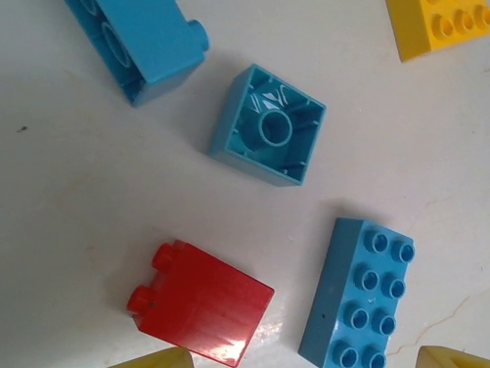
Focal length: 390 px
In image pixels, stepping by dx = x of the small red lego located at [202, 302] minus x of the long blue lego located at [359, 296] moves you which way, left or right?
left
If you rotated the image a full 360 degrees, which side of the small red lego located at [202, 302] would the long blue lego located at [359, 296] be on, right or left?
right
